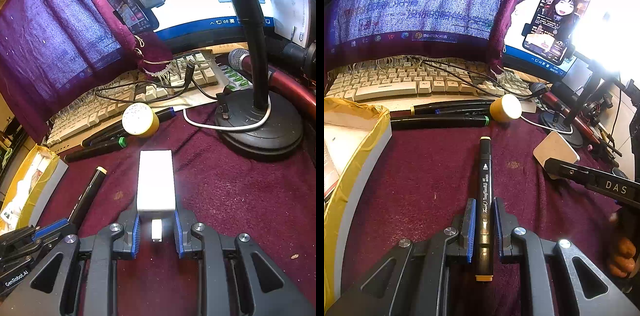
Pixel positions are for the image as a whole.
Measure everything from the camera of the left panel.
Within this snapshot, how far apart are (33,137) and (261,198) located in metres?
0.534

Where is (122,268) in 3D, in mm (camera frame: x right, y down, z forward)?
(-31, 98, 104)

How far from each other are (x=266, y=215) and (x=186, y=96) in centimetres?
18.8

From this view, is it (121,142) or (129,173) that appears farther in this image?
(121,142)

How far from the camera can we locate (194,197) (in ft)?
0.401

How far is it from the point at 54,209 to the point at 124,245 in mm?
198

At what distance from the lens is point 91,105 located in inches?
11.73

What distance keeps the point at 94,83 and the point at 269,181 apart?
0.369 metres

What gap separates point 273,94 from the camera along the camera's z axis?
12.9cm

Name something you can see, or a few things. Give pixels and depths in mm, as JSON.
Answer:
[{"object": "white charger block", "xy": [156, 180], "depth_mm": 95}]

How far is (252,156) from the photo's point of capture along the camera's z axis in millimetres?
118

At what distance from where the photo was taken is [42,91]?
280mm

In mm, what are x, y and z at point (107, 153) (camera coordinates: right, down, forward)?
(-74, -6, 213)

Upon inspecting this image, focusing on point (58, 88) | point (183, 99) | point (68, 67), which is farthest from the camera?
point (58, 88)

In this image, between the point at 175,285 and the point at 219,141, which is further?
the point at 219,141

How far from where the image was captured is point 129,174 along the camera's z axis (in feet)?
0.554

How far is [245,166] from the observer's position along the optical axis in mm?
118

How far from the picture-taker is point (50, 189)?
211 millimetres
